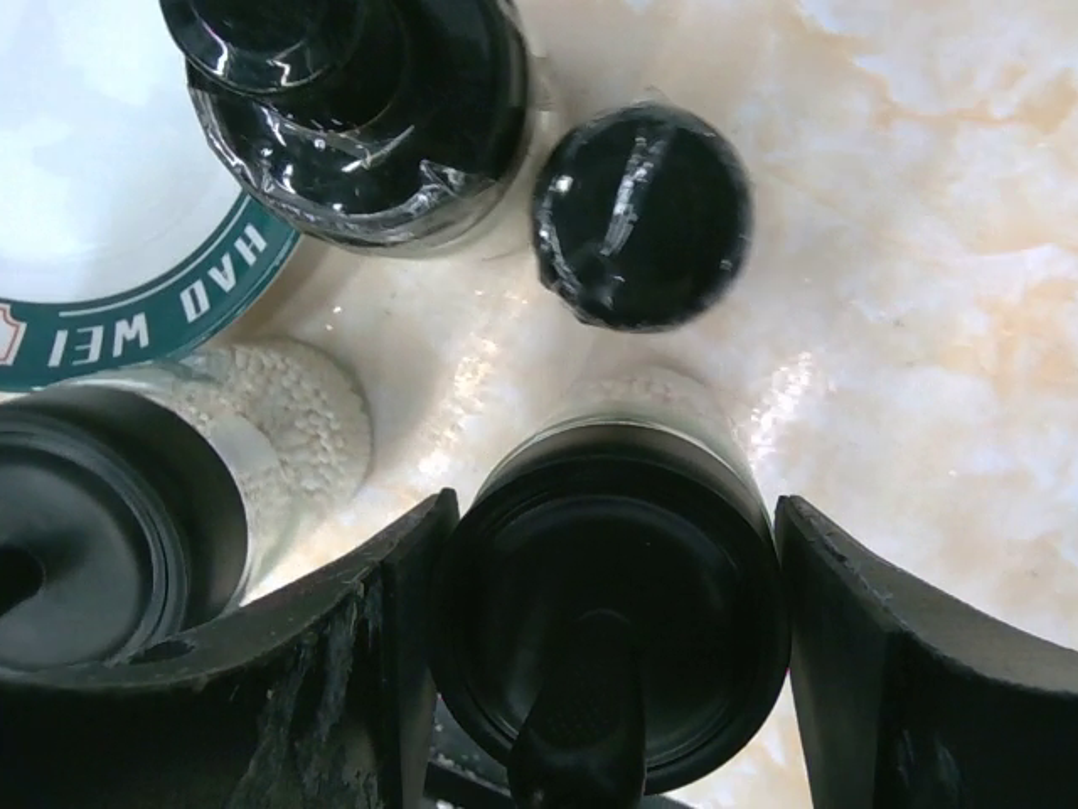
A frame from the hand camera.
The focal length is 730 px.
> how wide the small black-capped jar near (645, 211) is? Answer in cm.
3.9 centimeters.
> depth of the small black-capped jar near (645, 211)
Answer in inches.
5.0 inches.
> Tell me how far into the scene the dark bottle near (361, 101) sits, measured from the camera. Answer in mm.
105 millimeters.
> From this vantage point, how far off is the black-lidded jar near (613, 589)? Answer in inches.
4.5 inches.
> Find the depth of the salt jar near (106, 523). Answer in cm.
13.4 centimeters.
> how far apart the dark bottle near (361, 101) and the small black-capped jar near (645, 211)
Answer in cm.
4.9 centimeters.
